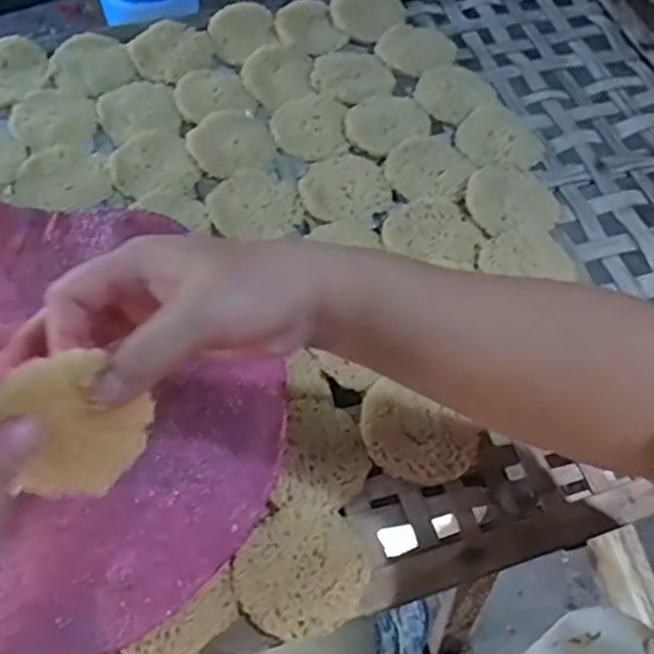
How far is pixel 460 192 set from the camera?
1.804ft

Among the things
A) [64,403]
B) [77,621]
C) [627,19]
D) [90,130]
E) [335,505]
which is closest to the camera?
[64,403]

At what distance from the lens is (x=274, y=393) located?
1.476ft

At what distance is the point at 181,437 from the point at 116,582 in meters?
0.095

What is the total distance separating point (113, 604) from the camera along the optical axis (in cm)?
37.0

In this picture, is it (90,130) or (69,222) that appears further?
(90,130)

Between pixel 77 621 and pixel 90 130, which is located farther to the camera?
pixel 90 130

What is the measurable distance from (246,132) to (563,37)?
367 millimetres

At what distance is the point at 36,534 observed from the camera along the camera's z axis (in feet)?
1.279

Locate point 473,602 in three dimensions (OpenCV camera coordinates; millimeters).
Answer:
(186, 349, 826)

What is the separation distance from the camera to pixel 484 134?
59.3 centimetres

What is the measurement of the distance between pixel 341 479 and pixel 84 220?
296 millimetres

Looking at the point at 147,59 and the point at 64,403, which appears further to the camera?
the point at 147,59

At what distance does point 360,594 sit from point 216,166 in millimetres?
368

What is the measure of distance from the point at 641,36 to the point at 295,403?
0.559m

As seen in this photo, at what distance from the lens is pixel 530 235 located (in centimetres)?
53.3

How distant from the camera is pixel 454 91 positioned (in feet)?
2.041

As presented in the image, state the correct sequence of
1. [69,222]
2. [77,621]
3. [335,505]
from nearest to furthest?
[77,621]
[335,505]
[69,222]

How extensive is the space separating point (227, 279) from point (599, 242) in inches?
15.53

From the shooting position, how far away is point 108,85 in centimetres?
62.3

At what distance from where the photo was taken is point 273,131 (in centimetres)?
59.7

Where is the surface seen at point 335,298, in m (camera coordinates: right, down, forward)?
(0.004, -0.012, 0.285)

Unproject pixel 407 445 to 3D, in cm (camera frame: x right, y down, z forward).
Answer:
(5.4, 8.0, 44.1)
